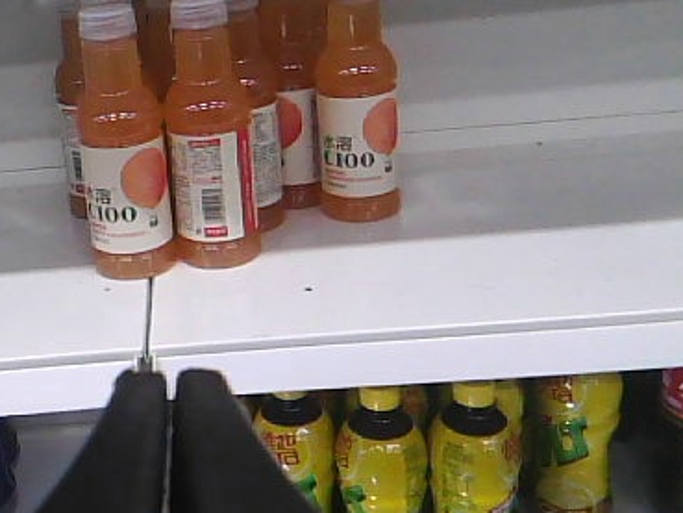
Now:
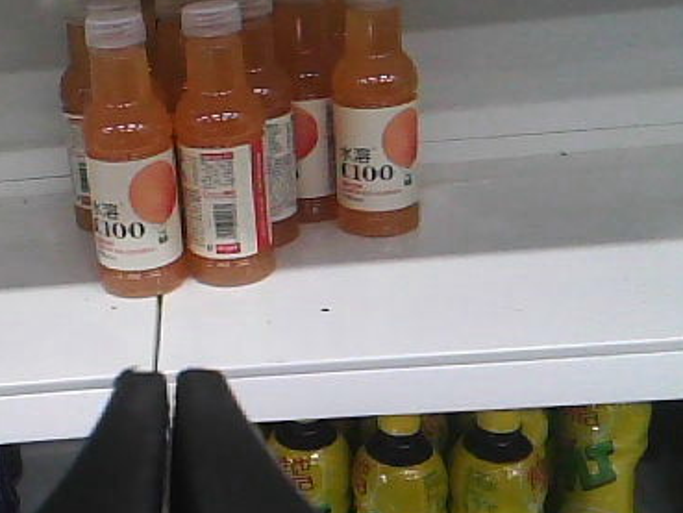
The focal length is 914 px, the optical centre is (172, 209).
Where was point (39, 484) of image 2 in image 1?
[37, 474]
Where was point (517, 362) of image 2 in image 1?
[489, 335]
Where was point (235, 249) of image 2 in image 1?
[223, 232]
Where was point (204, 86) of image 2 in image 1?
[192, 76]
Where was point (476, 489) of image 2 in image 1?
[454, 462]
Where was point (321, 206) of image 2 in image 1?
[305, 193]
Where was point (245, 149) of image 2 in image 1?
[231, 136]
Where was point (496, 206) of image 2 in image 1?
[474, 192]
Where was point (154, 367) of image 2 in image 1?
[146, 348]
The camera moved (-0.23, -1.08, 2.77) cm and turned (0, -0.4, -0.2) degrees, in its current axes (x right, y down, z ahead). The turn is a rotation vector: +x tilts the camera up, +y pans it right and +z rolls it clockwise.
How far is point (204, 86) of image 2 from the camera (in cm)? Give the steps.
In image 1: (192, 76)
Lens distortion: small
Corrected for the turn = (192, 76) rotated by (0, 0.4, 0.2) degrees = (199, 76)
Shift in y = 76 - 86 = -10 px
Pixels from centre = 76 - 209 = -133 px
Depth = (focal length * move down - pixels from centre * move ahead) / shift = (914 * (-1.08) - (-133) * 2.77) / (-10) = (-987.12 - (-368.41)) / (-10) = -618.71 / (-10) = 61.9 cm
